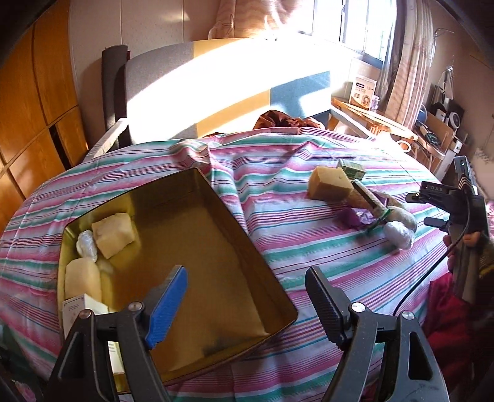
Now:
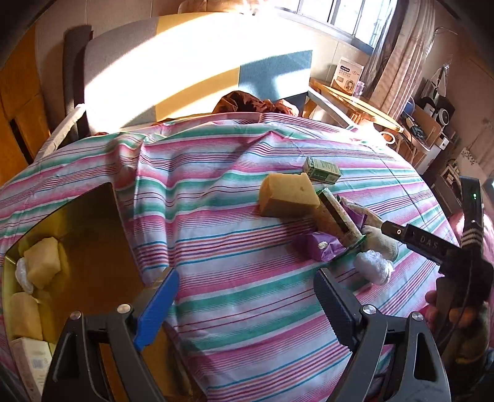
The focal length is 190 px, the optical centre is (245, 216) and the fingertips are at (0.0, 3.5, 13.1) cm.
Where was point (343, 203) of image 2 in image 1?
[370, 189]
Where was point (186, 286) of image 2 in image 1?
[265, 243]
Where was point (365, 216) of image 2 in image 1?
[387, 199]
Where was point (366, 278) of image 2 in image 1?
[395, 244]
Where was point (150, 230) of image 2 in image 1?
[230, 205]
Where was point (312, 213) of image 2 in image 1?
[348, 197]
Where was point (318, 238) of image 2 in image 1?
[356, 210]
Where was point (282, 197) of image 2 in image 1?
[327, 182]
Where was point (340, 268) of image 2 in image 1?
[373, 237]
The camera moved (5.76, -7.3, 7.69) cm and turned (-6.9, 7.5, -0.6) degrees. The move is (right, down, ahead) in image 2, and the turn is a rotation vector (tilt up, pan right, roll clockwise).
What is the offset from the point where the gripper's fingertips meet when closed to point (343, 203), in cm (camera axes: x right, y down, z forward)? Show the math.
In image 1: (370, 189)
Lens distortion: too large to triangulate
Depth by eye ≈ 28.3 cm
Right of the camera ≈ 16.1 cm
Down from the camera ≈ -2.2 cm
Offset = (right, down, depth) - fingertips = (16.1, -2.2, 28.3) - (0.0, 3.5, 13.1) = (16.1, -5.7, 15.2) cm
Between the fingers? no
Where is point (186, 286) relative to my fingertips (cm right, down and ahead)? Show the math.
In image 1: (265, 243)
Lens distortion: too large to triangulate
Depth by eye ≈ 19.7 cm
Right of the camera ≈ -6.7 cm
Down from the camera ≈ 7.9 cm
Offset = (right, down, depth) - fingertips = (-6.7, 7.9, 19.7) - (0.0, 3.5, 13.1) = (-6.7, 4.4, 6.6) cm
Between the fingers? no
